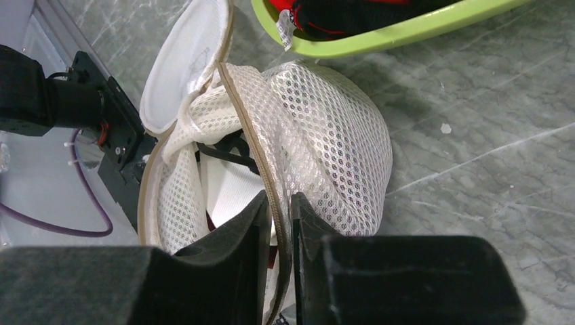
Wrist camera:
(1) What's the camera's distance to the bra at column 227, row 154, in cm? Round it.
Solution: 21 cm.
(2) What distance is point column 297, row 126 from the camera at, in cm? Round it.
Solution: 16 cm.
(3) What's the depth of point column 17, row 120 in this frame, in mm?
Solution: 315 mm.
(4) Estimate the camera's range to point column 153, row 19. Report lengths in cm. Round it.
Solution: 37 cm.
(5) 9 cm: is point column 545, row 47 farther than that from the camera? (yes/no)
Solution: Yes.
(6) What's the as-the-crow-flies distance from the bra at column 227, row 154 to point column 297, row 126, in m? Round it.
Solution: 0.07 m.
